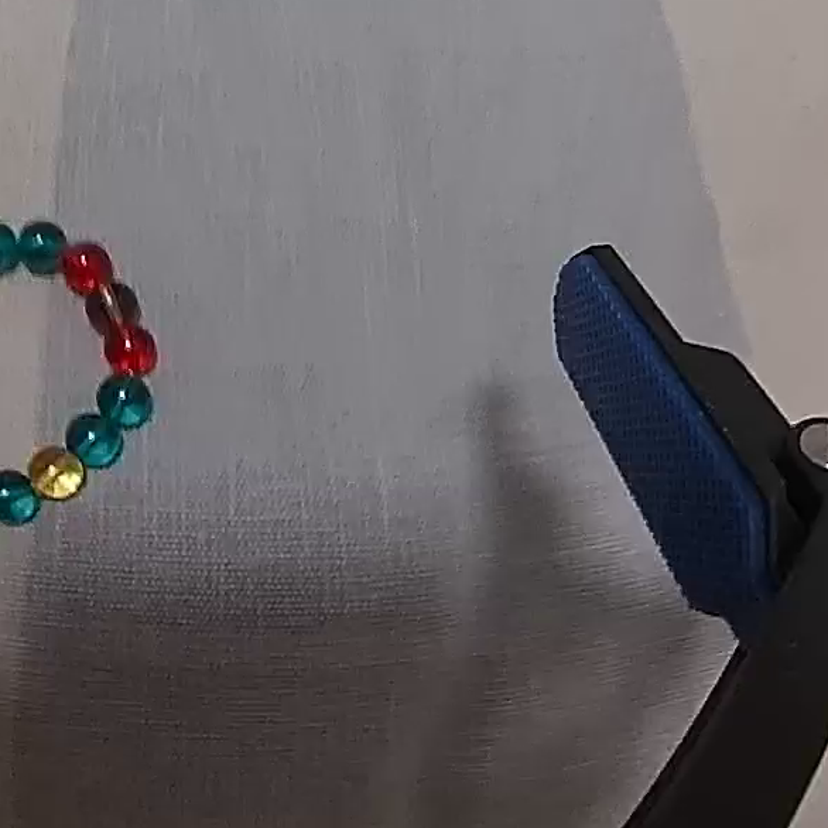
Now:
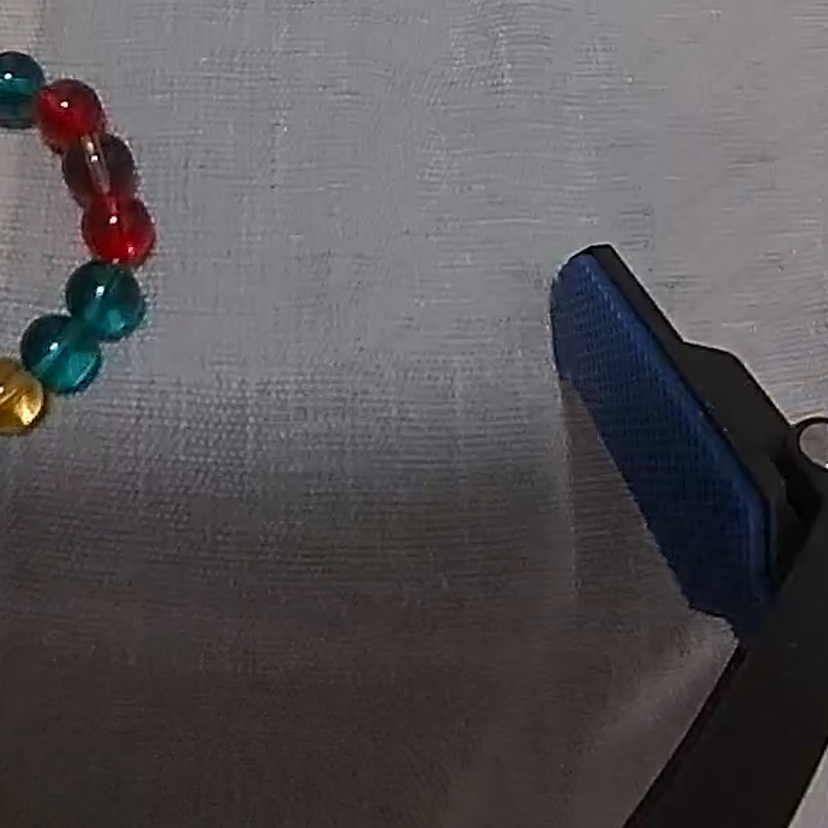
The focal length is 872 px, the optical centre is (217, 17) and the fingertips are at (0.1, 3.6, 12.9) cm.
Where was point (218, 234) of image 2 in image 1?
[201, 353]
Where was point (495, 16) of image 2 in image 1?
[415, 176]
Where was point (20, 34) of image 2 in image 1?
[41, 203]
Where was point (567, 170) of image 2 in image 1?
[471, 299]
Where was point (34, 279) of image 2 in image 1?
[66, 386]
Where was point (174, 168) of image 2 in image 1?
[167, 306]
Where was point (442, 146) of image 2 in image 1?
[374, 282]
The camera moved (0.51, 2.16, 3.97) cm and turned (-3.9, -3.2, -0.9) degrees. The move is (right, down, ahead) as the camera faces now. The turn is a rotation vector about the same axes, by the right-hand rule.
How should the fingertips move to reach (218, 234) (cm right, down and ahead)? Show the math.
Same point in image 1: (201, 353)
Lens distortion: too large to triangulate
Estimated depth ≈ 11.7 cm
Right of the camera = (x − centre x) × depth ÷ focal length = (218 − 217) × 11.7 ÷ 872 = 0.0 cm
Down from the camera = (y − centre y) × depth ÷ focal length = (234 − 17) × 11.7 ÷ 872 = 2.9 cm
Offset = (right, down, depth) − fingertips = (0.0, 2.9, 11.7) − (0.1, 3.6, 12.9) = (-0.1, -0.7, -1.2) cm
Between the fingers? yes
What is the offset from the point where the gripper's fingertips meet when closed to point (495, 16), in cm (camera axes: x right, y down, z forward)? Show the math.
Same point in image 1: (415, 176)
Lens distortion: small
With the camera's turn undone = (415, 176) rotated by (3.9, 3.2, 0.9) degrees = (463, 121)
Disparity in y = 121 − 16 = 105 px
Pixels from centre = 121 − 17 = 104 px
Depth = (focal length × move down − pixels from centre × move ahead) ÷ disparity = (872 × 2.16 − 104 × 3.97) ÷ 105 = (1883.52 − 412.88) ÷ 105 = 1470.64 ÷ 105 = 14.0 cm
Right of the camera = (x − centre x) × depth ÷ focal length = (495 − 217) × 14.0 ÷ 872 = 4.5 cm
Down from the camera = (y − centre y) × depth ÷ focal length = (16 − 17) × 14.0 ÷ 872 = 0.0 cm
Offset = (right, down, depth) − fingertips = (4.5, 0.0, 14.0) − (0.1, 3.6, 12.9) = (4.4, -3.6, 1.1) cm
Between the fingers? no
